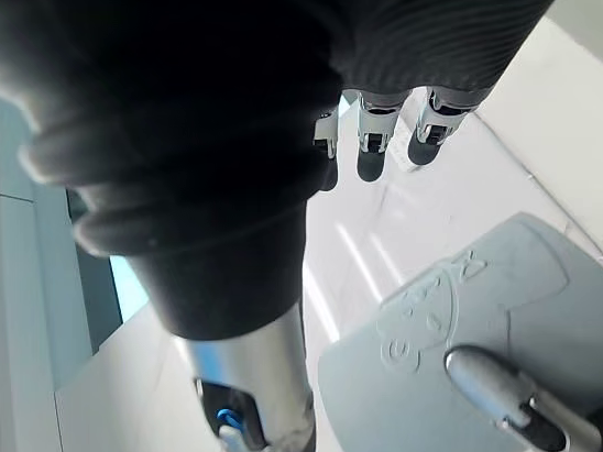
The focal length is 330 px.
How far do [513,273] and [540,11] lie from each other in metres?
0.084

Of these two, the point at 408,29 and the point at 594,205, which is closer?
the point at 408,29

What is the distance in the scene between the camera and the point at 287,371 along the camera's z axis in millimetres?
67

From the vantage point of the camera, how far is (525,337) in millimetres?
115

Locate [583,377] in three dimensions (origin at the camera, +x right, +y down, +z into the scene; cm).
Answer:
(9.3, 5.0, 10.5)

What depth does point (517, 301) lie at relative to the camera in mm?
119

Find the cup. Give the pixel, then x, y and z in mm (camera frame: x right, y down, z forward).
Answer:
(431,409), at (51, 72, 125)

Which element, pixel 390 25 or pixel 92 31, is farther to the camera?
pixel 390 25

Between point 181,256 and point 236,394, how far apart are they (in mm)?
30

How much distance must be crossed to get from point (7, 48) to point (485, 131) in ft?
2.847

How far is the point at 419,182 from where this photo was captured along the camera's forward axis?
843 millimetres

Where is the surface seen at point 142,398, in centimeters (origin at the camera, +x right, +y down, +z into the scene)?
(-45.9, 50.0, 93.2)

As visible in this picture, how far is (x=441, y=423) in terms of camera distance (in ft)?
0.402

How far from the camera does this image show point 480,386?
0.108 m

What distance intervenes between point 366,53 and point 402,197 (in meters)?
0.824

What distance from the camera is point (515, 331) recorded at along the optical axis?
0.117m

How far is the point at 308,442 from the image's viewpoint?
7.5 cm

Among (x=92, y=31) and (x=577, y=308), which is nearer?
(x=92, y=31)
